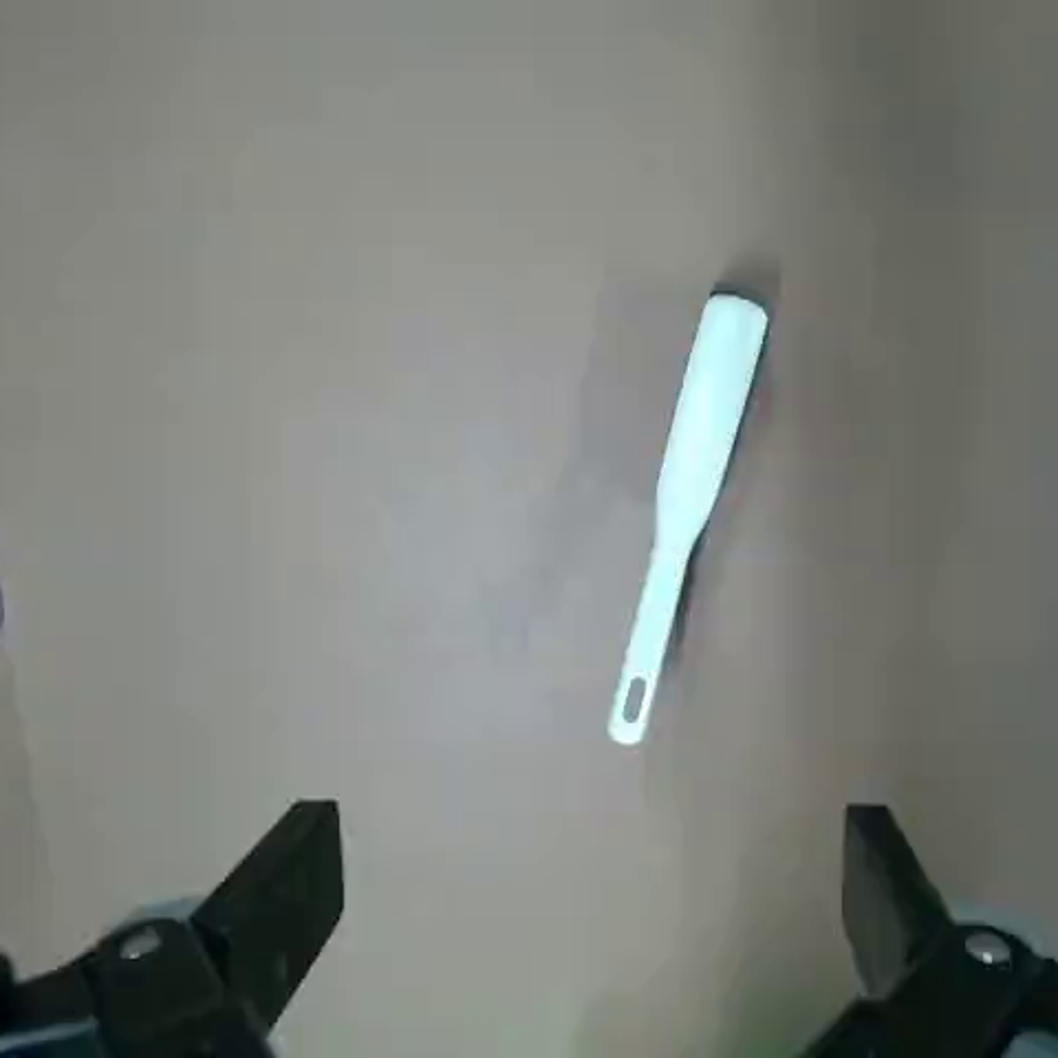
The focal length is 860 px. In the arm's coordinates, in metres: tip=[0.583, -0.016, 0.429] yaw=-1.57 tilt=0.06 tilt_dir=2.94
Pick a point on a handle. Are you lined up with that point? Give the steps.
Handle: pixel (662, 594)
Going straight down, the gripper lands at: (649, 496)
Error right in the picture ≈ 0.009 m
Error up in the picture ≈ -0.054 m
Picture right, in the arm's axes = (cos(yaw), sin(yaw)) = (cos(-1.57), sin(-1.57)) = (0.001, -1.000)
Picture up, in the arm's axes = (-sin(yaw), cos(yaw)) = (1.000, 0.001)
Move = error right · picture right + error up · picture up = 0.009 · (0.001, -1.000) + (-0.054) · (1.000, 0.001) = (-0.054, -0.009) m
New position = tip + move = (0.583, -0.016) + (-0.054, -0.009) = (0.529, -0.025) m
Length of the move = √((-0.054)² + (-0.009)²) = 0.055 m
Lined up (within 0.02 m)? 0.055 ≥ 0.02, so no
